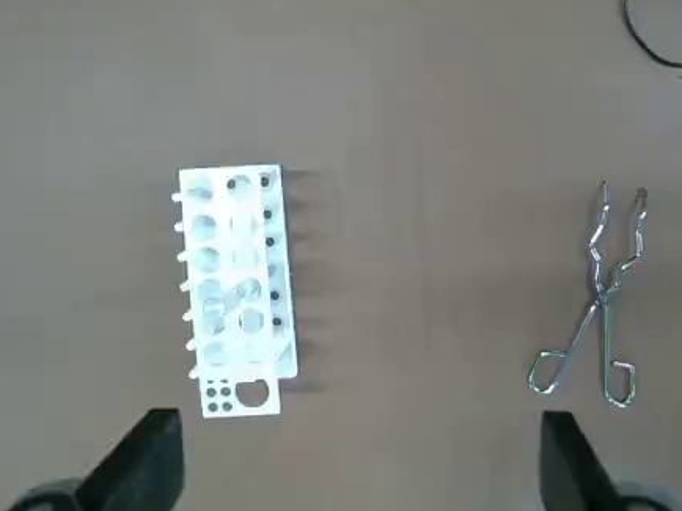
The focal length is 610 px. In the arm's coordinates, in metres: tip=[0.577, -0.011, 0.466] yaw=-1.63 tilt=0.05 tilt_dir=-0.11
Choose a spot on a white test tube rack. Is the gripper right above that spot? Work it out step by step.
White test tube rack: pixel (234, 293)
Where the gripper would land: (397, 234)
Gap right in the image ≈ -0.140 m
Gap up in the image ≈ -0.041 m
Image right, in the arm's axes = (cos(yaw), sin(yaw)) = (cos(-1.63), sin(-1.63)) = (-0.059, -0.998)
Image up, in the arm's axes = (-sin(yaw), cos(yaw)) = (0.998, -0.059)
Move = gap right · image right + gap up · image up = -0.140 · (-0.059, -0.998) + (-0.041) · (0.998, -0.059) = (-0.033, 0.142) m
Target = tip + move = (0.577, -0.011) + (-0.033, 0.142) = (0.544, 0.131) m
Length of the move = √((-0.033)² + 0.142²) = 0.146 m
Lined up (within 0.02 m)? 0.146 ≥ 0.02, so no
